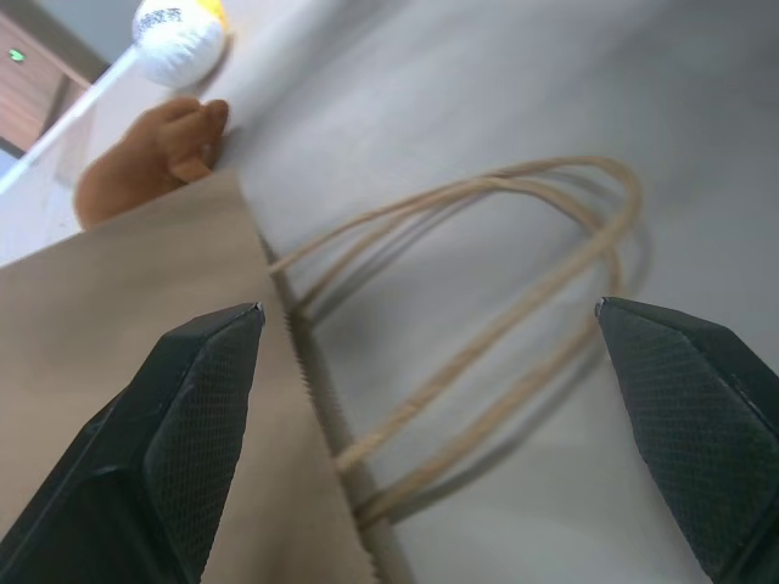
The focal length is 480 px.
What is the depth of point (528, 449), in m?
0.107
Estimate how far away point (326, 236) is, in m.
0.192
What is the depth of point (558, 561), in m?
0.093
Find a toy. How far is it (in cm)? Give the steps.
Pixel: (168, 149)
Edge pixels: (77, 188), (225, 121)
Apparent size = sqrt((225 - 77)**2 + (188 - 121)**2) = 162 px
Real size ~ 8.8 cm
Distance from the camera = focal length * real size / apparent size = 480 * 8.8 / 162 = 26.1 cm
